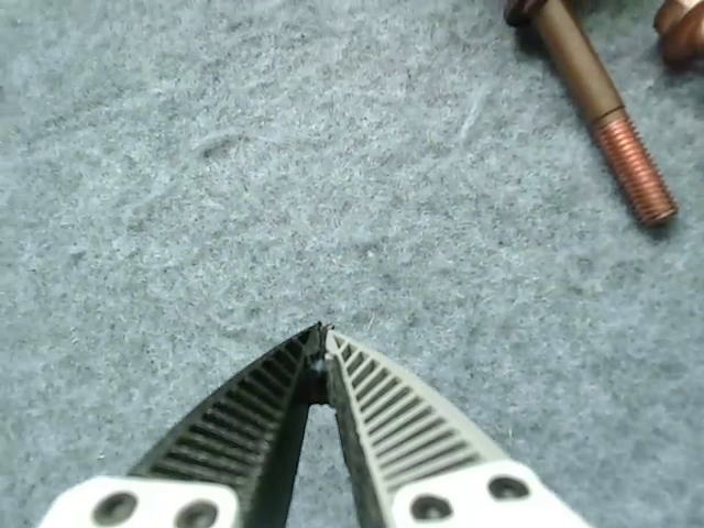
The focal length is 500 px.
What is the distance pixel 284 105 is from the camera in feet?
0.53

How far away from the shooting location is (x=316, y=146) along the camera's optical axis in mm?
157

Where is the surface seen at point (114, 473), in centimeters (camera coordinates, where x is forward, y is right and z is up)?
(17.0, -8.1, -7.1)

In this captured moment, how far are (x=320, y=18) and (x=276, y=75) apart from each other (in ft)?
0.07

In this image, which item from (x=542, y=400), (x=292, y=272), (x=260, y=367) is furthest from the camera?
(x=292, y=272)

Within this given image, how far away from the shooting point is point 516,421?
134 millimetres

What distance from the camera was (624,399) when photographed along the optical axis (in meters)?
0.13

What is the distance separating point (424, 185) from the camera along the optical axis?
0.15 meters

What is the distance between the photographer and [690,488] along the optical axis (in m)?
0.12

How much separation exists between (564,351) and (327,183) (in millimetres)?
84

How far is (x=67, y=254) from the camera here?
7.21 inches

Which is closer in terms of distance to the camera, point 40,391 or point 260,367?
point 260,367

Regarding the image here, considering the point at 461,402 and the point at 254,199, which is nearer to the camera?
the point at 461,402

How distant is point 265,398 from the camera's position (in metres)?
0.10

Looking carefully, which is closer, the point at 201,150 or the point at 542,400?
the point at 542,400

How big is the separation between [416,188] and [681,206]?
0.224 ft

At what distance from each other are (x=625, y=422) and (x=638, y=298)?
32 mm

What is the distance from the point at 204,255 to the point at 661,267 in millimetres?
134

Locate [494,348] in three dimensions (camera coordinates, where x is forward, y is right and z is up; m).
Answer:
(0.137, 0.039, -0.023)

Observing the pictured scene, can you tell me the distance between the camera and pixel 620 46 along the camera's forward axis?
0.13 meters

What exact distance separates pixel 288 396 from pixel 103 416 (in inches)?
4.12

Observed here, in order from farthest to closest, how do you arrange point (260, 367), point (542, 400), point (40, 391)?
1. point (40, 391)
2. point (542, 400)
3. point (260, 367)

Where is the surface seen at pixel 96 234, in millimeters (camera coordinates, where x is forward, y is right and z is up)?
(180, -92, 11)
